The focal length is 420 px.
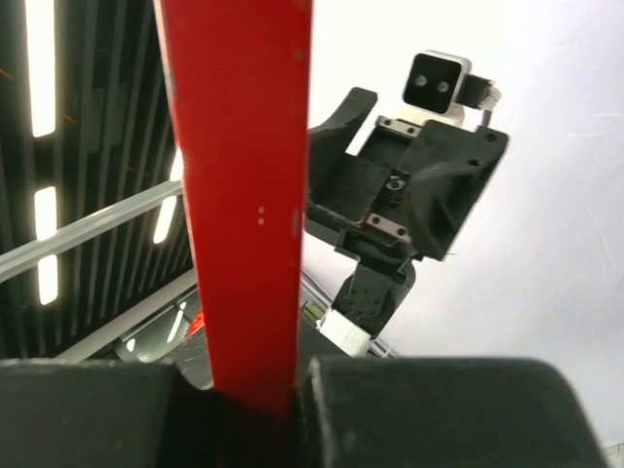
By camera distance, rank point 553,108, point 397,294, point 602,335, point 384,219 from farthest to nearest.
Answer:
point 602,335 > point 553,108 > point 397,294 > point 384,219

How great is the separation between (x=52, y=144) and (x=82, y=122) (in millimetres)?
184

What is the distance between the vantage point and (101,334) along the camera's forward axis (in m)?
3.528

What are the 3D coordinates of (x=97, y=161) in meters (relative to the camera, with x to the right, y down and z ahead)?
(-1.192, -0.406, 2.236)

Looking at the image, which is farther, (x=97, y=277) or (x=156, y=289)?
(x=156, y=289)

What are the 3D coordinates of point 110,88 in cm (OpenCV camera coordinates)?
(-99.5, -72.3, 199.1)

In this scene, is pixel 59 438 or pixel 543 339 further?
pixel 543 339

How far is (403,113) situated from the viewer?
35.1 centimetres

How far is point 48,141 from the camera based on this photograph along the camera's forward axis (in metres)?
1.878

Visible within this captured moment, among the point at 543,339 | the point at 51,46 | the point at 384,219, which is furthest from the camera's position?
the point at 51,46

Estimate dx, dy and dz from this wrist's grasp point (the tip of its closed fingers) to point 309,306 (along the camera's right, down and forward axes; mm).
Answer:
(12, 140, 784)

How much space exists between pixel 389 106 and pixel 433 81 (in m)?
0.340

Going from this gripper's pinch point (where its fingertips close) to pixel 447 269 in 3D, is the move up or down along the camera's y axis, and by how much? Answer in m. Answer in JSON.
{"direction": "down", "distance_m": 0.041}

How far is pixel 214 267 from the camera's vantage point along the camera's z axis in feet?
0.209

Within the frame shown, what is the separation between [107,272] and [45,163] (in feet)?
4.701

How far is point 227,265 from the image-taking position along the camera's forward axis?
64mm

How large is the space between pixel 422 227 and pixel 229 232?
20.7cm

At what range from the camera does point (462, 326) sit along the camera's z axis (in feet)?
2.560

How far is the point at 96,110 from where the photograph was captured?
201.1 cm

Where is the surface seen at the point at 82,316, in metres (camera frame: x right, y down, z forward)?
(-1.912, 0.686, 3.312)

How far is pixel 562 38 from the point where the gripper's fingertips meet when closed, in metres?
0.538

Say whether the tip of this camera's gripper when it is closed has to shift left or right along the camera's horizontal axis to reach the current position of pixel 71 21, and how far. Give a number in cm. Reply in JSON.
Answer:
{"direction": "left", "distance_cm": 96.5}

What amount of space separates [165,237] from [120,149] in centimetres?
133.7

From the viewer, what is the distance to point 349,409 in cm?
3.2

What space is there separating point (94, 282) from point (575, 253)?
3248mm

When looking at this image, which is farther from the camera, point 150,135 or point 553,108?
point 150,135

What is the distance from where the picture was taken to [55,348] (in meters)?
3.282
